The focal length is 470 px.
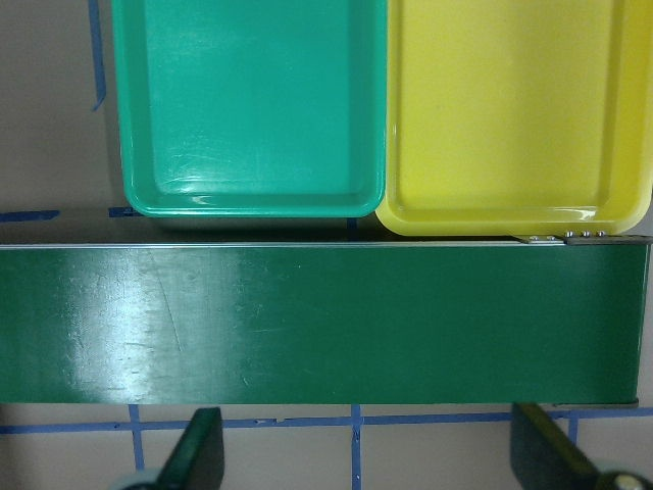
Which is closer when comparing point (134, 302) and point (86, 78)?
point (134, 302)

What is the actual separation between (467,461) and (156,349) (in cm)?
35.7

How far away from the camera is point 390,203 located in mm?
458

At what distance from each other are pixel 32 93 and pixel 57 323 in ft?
0.748

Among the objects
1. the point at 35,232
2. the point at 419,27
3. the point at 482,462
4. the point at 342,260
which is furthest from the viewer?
the point at 482,462

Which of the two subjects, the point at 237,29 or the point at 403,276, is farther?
the point at 237,29

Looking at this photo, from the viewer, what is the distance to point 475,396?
437 millimetres

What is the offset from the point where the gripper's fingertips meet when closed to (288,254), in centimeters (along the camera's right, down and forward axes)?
(-4.8, -4.9, 26.2)

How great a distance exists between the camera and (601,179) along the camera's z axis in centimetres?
47.0

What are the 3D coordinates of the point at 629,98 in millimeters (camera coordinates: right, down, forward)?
(285, -139, 448)

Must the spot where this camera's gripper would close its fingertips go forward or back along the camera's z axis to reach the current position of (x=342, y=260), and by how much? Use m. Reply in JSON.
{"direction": "forward", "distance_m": 0.261}

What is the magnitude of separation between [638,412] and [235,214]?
1.581 feet

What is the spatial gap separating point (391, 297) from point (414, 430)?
0.188 m

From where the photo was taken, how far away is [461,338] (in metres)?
0.430

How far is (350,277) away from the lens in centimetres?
42.4

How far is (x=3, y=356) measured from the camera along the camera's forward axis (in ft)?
1.445

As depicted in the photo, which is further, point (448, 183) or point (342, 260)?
point (448, 183)

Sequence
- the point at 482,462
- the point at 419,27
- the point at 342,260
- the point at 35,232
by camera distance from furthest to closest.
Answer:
the point at 482,462 → the point at 35,232 → the point at 419,27 → the point at 342,260

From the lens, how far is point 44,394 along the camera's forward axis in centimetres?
44.5

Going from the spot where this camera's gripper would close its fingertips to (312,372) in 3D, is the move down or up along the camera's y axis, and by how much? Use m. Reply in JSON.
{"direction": "down", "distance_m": 0.060}

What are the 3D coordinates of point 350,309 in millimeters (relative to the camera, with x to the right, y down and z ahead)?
(20, 58, 428)

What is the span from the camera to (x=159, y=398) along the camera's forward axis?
17.54 inches

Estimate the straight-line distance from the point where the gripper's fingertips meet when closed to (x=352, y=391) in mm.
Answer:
291

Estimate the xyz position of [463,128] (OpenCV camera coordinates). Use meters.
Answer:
(0.132, -0.115, 0.465)

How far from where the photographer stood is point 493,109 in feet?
1.516

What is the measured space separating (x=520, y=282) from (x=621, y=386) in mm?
138

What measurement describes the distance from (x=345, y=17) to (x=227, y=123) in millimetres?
150
